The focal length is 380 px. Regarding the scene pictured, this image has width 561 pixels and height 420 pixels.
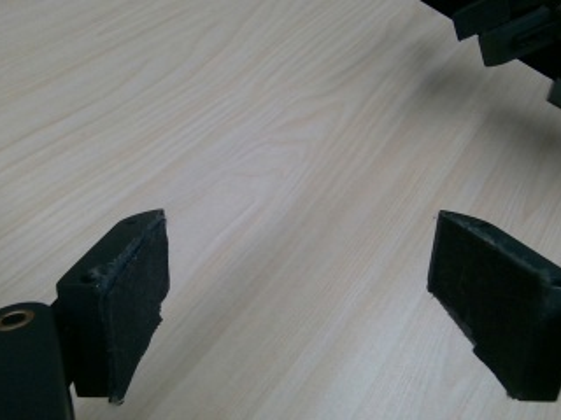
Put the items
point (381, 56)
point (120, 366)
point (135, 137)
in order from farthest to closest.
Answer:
point (381, 56) → point (135, 137) → point (120, 366)

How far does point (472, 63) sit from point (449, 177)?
163 millimetres

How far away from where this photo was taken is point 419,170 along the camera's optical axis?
0.992 ft

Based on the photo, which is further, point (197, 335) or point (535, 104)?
point (535, 104)

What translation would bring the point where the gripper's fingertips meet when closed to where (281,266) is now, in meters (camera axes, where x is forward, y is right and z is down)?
(0.123, -0.005, 0.028)

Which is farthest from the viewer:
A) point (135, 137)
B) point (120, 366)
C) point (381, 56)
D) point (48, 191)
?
point (381, 56)

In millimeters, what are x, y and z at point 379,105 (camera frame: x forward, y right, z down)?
(331, 85, -90)

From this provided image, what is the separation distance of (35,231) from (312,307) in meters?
0.168

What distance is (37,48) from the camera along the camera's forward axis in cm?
28.3

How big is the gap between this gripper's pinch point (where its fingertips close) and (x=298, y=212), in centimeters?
14.6

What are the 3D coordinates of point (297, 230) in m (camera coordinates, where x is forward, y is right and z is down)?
(0.253, 0.011, 0.013)

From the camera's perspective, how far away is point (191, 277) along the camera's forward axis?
222 millimetres

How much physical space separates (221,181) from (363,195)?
103 millimetres

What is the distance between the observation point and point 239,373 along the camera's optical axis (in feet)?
0.662

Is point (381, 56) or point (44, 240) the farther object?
point (381, 56)

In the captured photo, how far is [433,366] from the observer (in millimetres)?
226

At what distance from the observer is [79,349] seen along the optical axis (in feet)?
0.220

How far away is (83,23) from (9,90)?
8.8 centimetres

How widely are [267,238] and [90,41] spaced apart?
217 mm

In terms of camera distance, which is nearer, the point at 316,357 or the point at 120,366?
the point at 120,366

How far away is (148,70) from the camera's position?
0.295 metres

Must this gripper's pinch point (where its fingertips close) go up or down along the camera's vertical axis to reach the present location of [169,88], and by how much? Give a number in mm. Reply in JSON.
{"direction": "up", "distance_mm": 102}

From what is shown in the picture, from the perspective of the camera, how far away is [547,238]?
29.5 cm

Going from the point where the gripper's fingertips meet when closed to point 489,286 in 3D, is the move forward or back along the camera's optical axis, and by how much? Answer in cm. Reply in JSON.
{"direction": "back", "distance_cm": 3.3}

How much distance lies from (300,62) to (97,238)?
228mm

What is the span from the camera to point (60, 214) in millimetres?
223

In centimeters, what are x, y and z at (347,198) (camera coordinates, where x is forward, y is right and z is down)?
(27.4, 4.8, -0.8)
